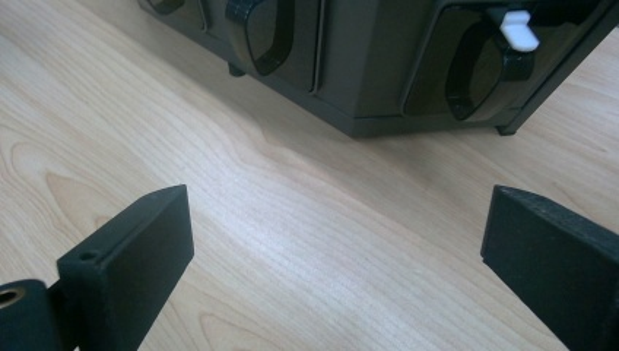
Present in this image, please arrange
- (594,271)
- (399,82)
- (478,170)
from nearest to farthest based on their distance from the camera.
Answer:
(594,271) → (399,82) → (478,170)

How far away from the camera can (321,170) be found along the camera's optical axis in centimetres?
21.2

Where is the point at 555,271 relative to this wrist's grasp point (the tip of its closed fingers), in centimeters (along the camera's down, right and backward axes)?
(1.5, 4.7, 4.1)

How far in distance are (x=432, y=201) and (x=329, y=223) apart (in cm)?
6.9

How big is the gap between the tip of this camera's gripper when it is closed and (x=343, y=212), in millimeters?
87

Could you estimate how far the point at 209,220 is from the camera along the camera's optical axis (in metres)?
0.192

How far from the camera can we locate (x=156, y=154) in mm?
216

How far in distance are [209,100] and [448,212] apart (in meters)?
0.188

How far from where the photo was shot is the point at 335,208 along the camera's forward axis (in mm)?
198

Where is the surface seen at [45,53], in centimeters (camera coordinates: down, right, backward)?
(-10.3, -22.3, -26.7)

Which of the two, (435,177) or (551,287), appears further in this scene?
(435,177)

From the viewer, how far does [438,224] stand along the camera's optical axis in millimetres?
195

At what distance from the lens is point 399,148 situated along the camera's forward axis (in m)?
0.224

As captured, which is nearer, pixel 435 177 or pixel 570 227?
pixel 570 227

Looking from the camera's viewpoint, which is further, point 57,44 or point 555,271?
point 57,44

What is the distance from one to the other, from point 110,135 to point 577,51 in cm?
29.2

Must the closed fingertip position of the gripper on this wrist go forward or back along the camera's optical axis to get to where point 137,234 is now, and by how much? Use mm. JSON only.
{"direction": "back", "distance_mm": 45}

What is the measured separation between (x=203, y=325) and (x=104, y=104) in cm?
18.1

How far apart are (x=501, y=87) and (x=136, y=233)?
0.160 m

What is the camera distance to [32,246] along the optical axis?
0.182 m

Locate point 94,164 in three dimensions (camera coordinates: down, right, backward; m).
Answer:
(-0.007, -0.143, -0.211)

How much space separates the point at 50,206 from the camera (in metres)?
0.195

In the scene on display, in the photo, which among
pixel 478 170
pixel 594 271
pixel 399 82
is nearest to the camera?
pixel 594 271

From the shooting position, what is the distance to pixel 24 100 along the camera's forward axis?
24.0 cm

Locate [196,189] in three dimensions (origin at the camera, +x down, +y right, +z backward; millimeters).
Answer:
(9, -72, -203)

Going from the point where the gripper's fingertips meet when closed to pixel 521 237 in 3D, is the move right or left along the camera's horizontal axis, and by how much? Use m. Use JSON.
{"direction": "right", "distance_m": 0.045}

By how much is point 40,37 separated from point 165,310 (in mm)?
275
